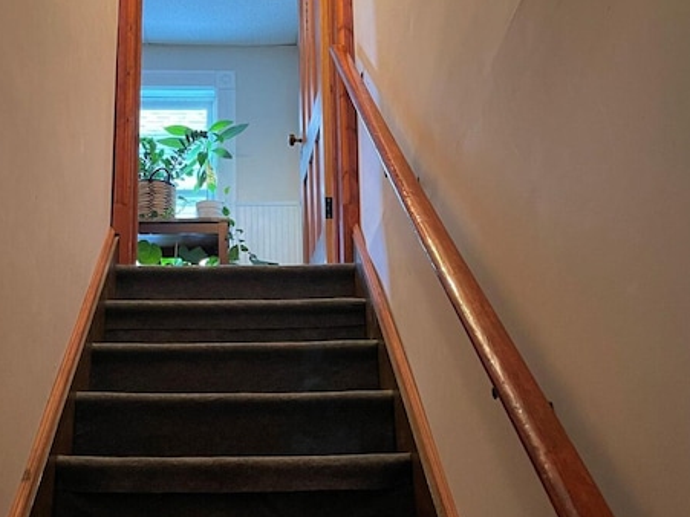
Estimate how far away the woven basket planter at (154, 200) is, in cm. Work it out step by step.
Edges: (156, 179), (156, 220)
True span ≈ 21.4 cm
Apparent span = 220 - 179 = 41 px
Focal length ≈ 800 px
Depth = focal length × true span / apparent span = 800 × 21.4 / 41 = 417.6 cm
